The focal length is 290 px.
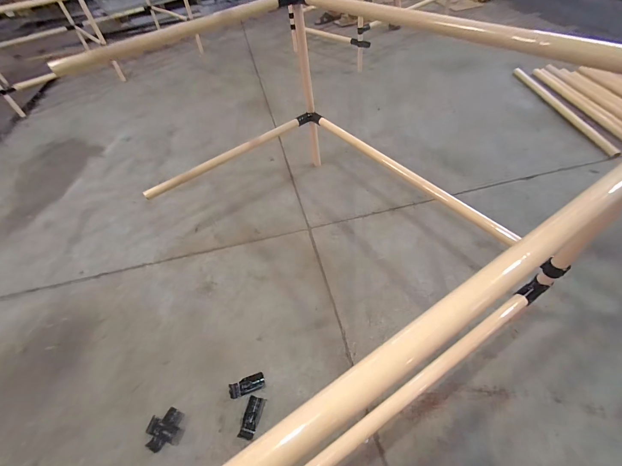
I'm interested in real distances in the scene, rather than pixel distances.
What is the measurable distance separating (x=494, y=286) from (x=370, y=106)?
59.42 inches

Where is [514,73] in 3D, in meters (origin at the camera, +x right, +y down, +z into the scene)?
(1.198, -0.943, 1.687)

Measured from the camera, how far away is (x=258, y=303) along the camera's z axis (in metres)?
0.81

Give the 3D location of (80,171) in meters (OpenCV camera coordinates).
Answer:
(-1.077, -0.285, 1.336)

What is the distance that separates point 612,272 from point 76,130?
2498mm

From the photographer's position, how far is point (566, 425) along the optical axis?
1.900ft

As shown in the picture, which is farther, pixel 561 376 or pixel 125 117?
pixel 125 117

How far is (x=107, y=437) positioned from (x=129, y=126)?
163.2 centimetres

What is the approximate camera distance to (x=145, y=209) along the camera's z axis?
3.714 feet

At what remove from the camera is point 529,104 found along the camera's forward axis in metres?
1.38

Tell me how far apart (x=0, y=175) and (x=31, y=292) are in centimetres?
86.2

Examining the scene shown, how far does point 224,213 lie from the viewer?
107.1 centimetres

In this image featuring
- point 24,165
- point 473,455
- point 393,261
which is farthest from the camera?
point 24,165

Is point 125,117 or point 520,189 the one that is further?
point 125,117

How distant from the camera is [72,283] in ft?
3.12

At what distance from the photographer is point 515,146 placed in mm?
1189

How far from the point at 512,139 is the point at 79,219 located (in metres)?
1.81

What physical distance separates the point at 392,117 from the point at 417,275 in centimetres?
97.1

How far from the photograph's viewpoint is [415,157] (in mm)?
1214

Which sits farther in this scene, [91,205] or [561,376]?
[91,205]

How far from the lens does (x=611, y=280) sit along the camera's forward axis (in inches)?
30.94

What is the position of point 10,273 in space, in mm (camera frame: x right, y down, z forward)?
(-1048, 141, 997)

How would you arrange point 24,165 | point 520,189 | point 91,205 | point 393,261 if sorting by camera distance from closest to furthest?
point 393,261, point 520,189, point 91,205, point 24,165
